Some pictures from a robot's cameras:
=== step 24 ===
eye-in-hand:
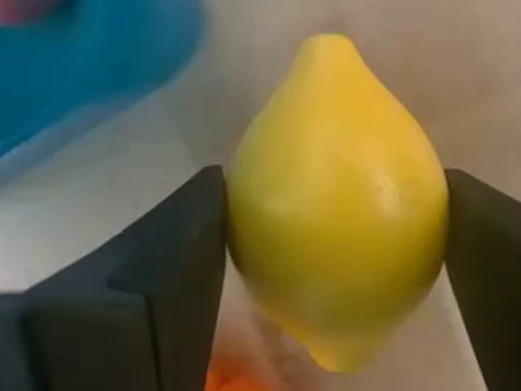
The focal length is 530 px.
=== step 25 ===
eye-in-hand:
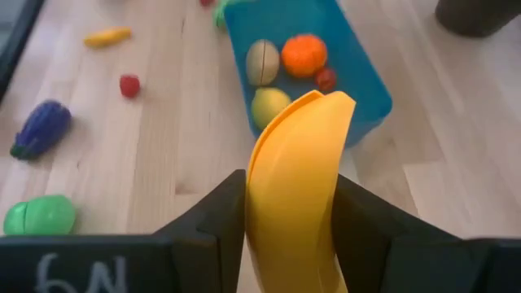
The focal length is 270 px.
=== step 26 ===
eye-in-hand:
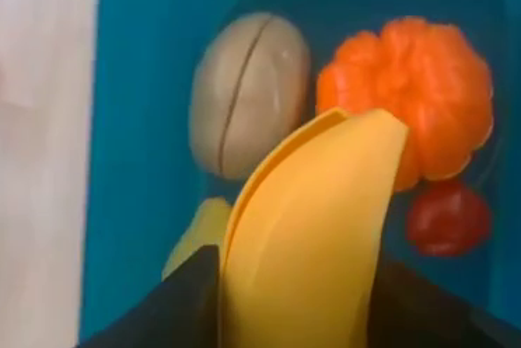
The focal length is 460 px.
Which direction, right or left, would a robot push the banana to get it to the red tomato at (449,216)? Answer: Right.
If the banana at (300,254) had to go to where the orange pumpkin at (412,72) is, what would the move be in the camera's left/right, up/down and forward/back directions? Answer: 4.0 centimeters right, then 4.6 centimeters up, then 5.3 centimeters forward.
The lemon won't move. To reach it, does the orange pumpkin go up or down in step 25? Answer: Down.
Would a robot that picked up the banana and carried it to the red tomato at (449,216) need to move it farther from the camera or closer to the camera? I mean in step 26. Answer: Farther.
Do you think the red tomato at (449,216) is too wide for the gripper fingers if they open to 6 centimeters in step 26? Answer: No.
